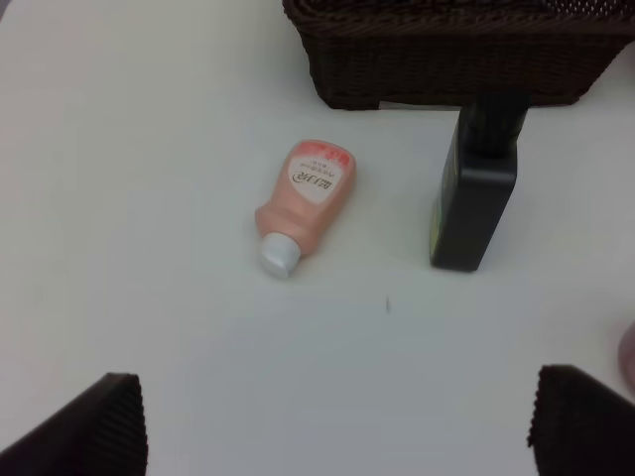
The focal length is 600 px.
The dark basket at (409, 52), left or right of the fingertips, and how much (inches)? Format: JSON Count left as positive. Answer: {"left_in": -2.6}
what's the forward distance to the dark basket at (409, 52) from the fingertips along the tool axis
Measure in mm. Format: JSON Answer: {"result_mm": 386}
